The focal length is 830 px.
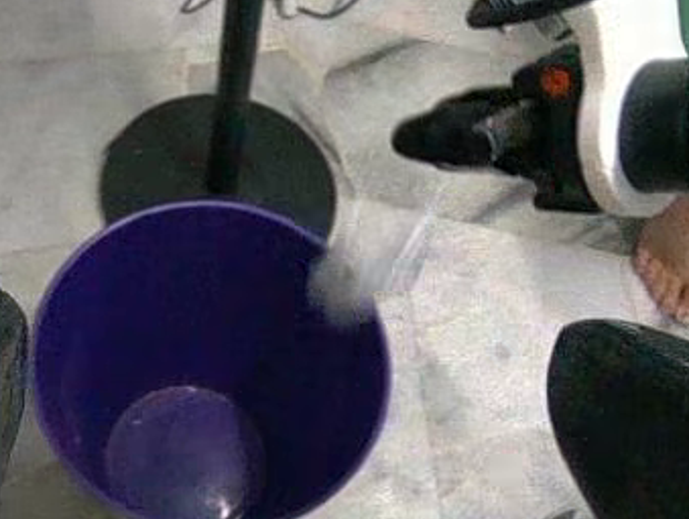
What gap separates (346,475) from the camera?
0.578 meters

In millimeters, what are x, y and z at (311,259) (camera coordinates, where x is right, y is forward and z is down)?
(-27, 666, 1)

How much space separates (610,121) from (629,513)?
228mm

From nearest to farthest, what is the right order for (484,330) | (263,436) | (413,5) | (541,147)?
1. (541,147)
2. (263,436)
3. (484,330)
4. (413,5)

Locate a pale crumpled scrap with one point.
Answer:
(362, 261)

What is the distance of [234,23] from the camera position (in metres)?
0.766

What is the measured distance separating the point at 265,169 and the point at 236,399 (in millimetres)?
286

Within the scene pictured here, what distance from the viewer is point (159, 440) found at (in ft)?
2.670

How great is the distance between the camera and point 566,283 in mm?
1045

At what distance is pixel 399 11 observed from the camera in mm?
1189

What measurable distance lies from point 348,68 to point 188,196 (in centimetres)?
31.1

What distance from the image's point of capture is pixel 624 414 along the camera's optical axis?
0.298ft

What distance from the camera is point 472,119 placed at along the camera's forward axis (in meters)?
0.328

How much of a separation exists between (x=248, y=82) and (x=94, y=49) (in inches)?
12.47

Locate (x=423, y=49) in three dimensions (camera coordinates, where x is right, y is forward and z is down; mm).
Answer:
(105, 1164, -284)

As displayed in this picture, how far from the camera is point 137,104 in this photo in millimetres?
1004

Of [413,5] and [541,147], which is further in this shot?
[413,5]

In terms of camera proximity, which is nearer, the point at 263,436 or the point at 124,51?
the point at 263,436
